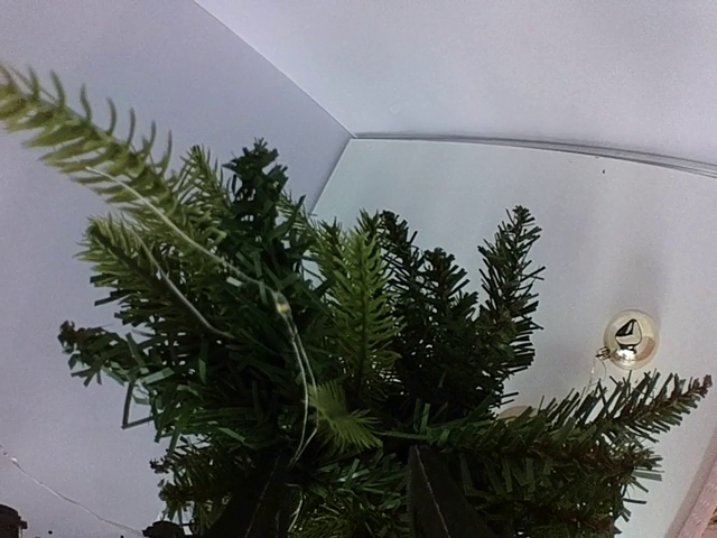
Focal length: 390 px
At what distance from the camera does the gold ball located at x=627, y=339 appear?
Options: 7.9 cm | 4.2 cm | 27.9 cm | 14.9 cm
27.9 cm
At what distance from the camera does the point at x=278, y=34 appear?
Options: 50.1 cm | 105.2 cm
50.1 cm
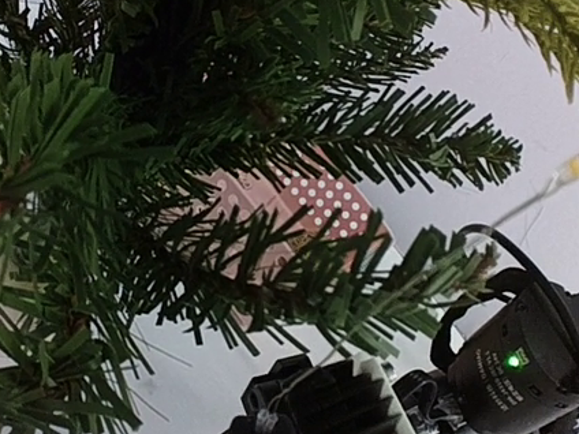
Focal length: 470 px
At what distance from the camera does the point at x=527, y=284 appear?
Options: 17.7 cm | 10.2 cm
17.7 cm
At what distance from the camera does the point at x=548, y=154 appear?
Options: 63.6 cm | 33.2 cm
63.6 cm
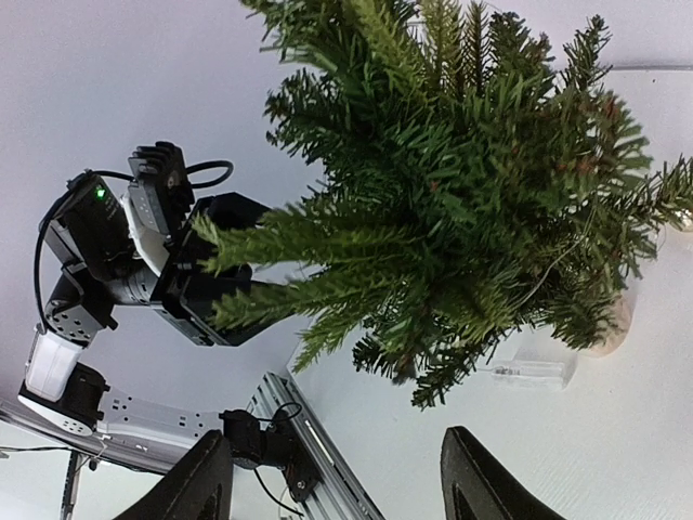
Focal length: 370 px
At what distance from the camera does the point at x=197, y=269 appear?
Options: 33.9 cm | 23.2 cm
23.2 cm
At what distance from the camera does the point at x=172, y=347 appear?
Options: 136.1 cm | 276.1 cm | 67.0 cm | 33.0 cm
67.0 cm
